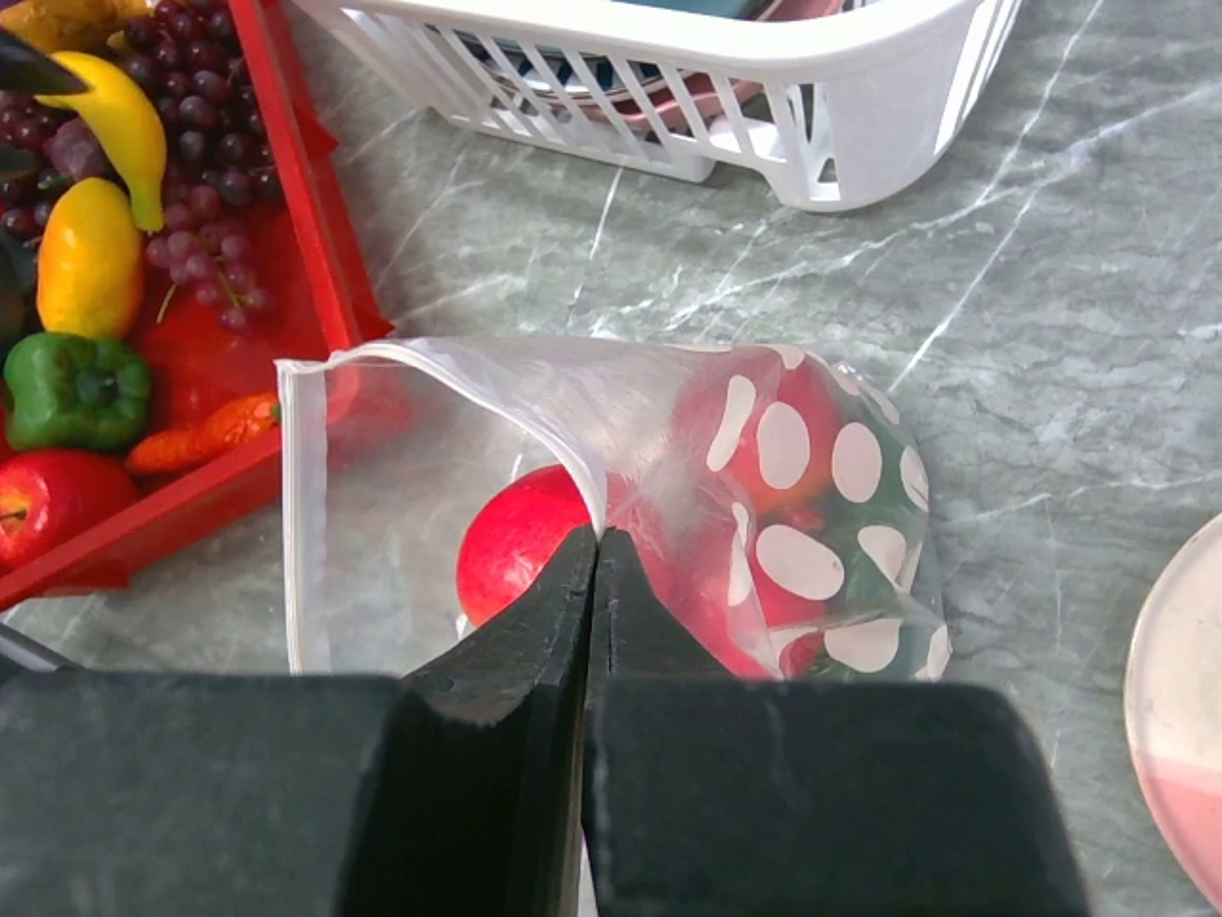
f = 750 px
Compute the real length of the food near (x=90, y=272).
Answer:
About 96 millimetres.
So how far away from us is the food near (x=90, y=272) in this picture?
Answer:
Its depth is about 456 millimetres.
